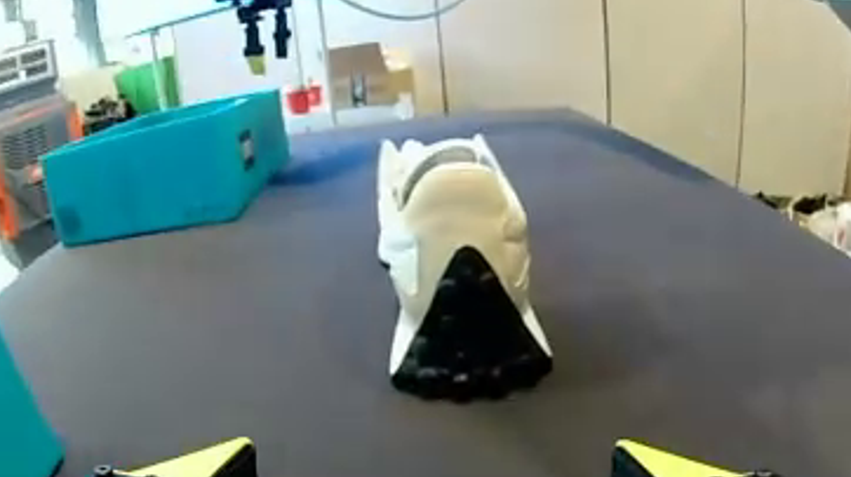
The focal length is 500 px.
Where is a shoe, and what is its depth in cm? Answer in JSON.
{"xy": [471, 341], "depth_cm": 25.5}
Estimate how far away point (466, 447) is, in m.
0.234
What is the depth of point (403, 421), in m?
0.255
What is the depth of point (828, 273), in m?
0.340
